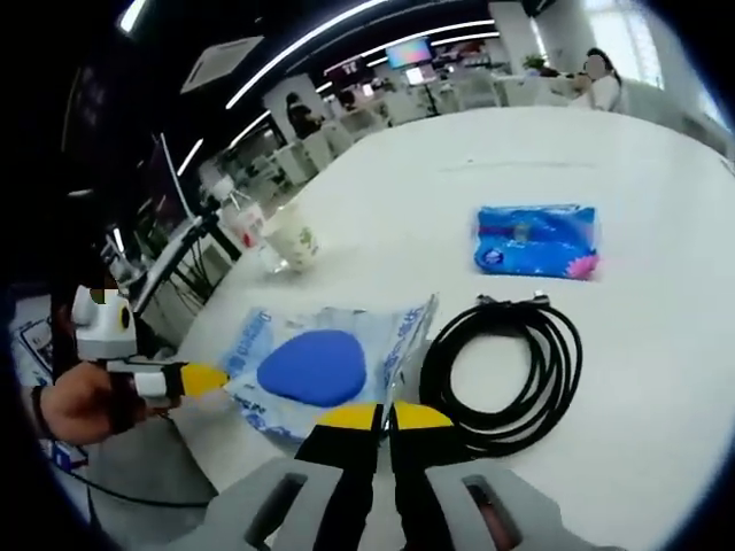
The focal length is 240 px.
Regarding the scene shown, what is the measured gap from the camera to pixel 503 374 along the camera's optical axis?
0.150 meters

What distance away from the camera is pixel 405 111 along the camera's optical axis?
10.347 ft

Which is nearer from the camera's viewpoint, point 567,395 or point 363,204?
point 567,395

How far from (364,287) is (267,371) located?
137 millimetres

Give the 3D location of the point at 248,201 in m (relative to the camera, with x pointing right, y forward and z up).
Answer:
(-0.197, 0.318, 0.129)

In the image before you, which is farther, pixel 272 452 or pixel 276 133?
pixel 276 133

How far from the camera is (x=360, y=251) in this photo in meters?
0.323

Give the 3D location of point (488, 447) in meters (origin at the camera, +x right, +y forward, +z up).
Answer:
(0.067, 0.113, -0.098)

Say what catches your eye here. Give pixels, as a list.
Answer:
- lit wall screen [410,52]
- square ceiling vent panel [218,49]

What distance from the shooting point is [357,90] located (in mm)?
2579

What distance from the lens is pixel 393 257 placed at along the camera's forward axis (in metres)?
0.286

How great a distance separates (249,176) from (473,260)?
16.951 feet

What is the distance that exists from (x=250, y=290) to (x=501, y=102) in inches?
123.02

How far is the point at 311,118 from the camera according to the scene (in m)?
2.626

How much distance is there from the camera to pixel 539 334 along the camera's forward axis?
15.5 cm

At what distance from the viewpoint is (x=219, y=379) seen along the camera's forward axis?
0.603ft

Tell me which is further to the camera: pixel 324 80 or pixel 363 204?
pixel 324 80

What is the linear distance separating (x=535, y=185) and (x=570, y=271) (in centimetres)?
17.4
